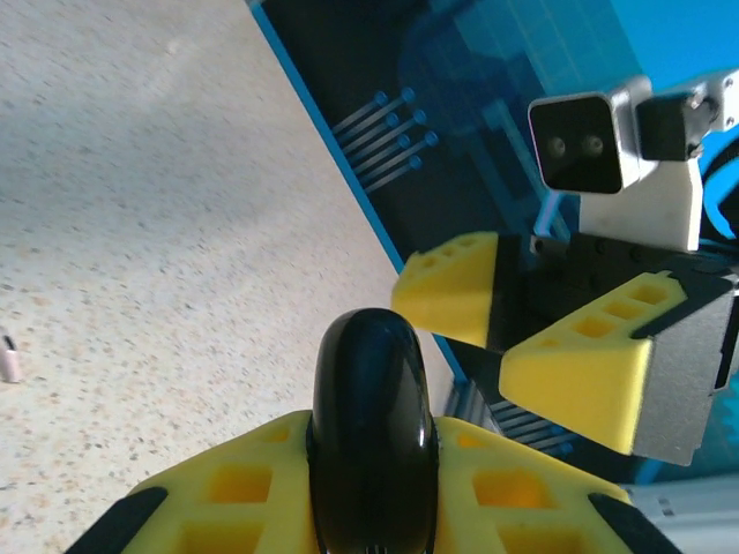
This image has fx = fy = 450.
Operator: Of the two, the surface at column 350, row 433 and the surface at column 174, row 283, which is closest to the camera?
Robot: surface at column 350, row 433
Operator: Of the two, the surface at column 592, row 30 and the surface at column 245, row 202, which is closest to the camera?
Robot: surface at column 245, row 202
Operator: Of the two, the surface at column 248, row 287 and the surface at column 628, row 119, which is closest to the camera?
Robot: surface at column 628, row 119
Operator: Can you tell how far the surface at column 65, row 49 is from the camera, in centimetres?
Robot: 33.2
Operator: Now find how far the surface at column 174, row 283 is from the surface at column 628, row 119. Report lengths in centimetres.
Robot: 29.4
